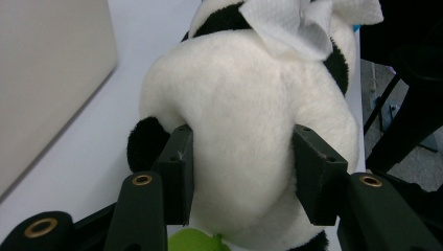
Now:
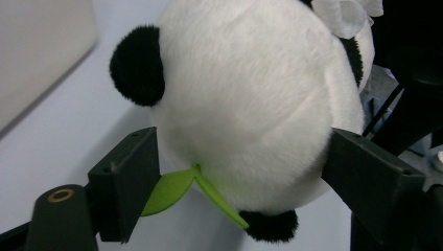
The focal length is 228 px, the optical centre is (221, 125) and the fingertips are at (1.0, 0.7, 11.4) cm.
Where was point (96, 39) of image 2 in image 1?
[116, 62]
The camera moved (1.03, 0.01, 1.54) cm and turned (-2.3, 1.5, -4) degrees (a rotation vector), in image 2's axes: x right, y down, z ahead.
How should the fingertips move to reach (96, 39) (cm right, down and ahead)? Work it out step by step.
Same point in image 1: (116, 62)
Lens distortion: small
Corrected for the turn = (116, 62) rotated by (2.3, -1.5, 4) degrees = (112, 44)
Shift in x = 112 - 96 = 16 px
Pixels from centre = 112 - 221 = -109 px
Depth = (focal length × move right - pixels from centre × move ahead) / shift = (228 × 1.03 - (-109) × 1.54) / 16 = (234.84 - (-167.86)) / 16 = 402.7 / 16 = 25.2 cm
Right of the camera ≈ -14.0 cm
Down from the camera ≈ -9.7 cm
From the fingertips = (right, down, depth) - fingertips = (-14.0, -9.7, 25.2) - (1.0, 0.7, 11.4) = (-15.0, -10.4, 13.8) cm
If I closed now, would that point be between the fingertips? no
